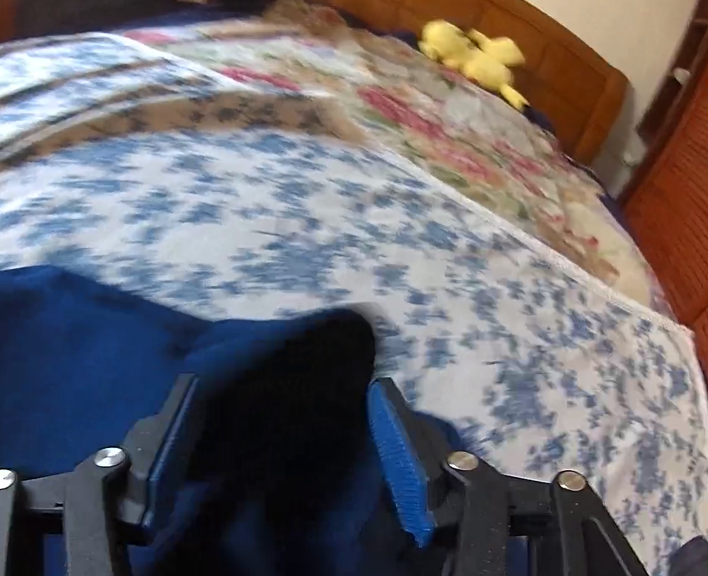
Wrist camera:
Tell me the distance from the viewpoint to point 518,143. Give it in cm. 110.1 centimetres
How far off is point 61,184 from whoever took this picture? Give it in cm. 24.9 centimetres
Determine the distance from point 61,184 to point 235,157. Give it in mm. 185 millimetres
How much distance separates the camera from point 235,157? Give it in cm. 38.3 centimetres
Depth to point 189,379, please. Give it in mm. 98 millimetres
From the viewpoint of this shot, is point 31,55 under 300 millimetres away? Nope
